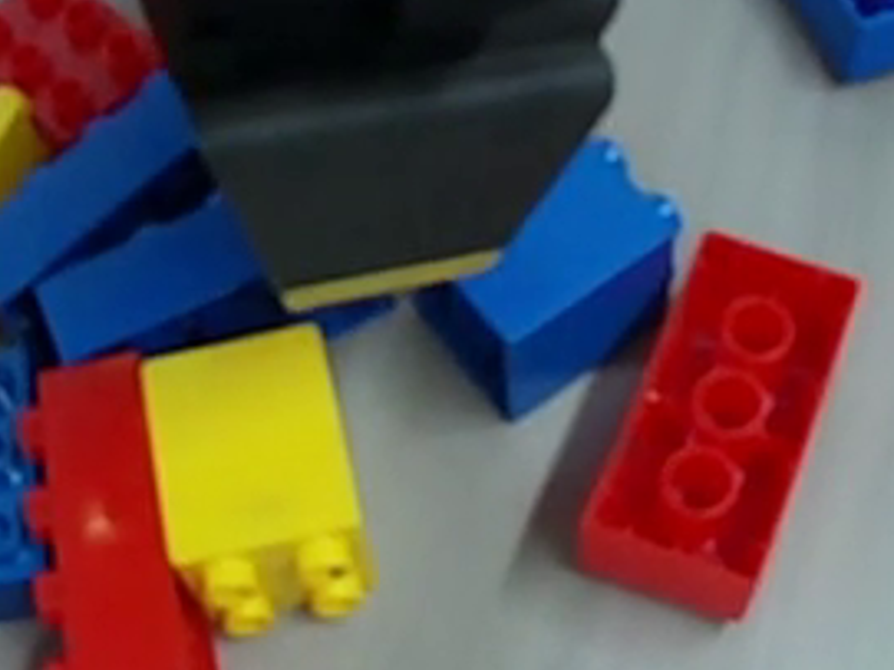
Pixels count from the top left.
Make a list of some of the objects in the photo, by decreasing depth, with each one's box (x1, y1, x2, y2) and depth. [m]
- red toy brick: [577, 234, 861, 620], 0.232 m
- yellow toy brick: [142, 323, 373, 637], 0.223 m

